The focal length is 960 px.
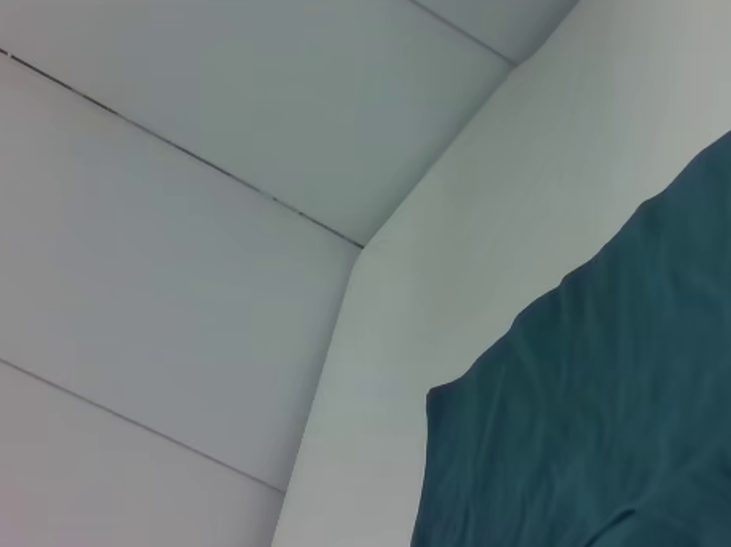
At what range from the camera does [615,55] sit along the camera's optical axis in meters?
0.835

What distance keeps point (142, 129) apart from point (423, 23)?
39.6 centimetres

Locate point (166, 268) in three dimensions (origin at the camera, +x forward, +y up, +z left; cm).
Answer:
(118.8, 0.6, 24.4)

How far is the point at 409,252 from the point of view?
113.0 centimetres

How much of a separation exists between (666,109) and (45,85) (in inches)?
31.92

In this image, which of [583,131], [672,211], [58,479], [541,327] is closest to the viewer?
[672,211]

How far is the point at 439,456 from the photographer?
74.4 cm

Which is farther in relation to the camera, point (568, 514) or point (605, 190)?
point (605, 190)

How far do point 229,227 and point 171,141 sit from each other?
13.2cm

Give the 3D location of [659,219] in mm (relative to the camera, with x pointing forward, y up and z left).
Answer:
(616, 35, -187)

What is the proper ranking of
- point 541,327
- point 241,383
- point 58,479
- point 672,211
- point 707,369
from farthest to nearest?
point 241,383 → point 58,479 → point 541,327 → point 672,211 → point 707,369

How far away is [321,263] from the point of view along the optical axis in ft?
4.262

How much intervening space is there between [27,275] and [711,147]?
30.90 inches

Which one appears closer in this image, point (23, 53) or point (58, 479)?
point (58, 479)

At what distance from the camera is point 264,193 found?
4.206 feet

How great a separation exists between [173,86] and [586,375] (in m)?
0.744

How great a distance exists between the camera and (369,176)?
4.086 feet

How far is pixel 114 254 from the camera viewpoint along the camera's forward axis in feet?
3.816

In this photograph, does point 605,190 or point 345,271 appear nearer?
point 605,190

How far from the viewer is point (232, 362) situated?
1174mm

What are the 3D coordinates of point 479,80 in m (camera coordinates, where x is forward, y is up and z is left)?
(1.125, 0.226, -0.134)

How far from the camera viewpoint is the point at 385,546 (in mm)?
777

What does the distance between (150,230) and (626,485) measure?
2.662ft
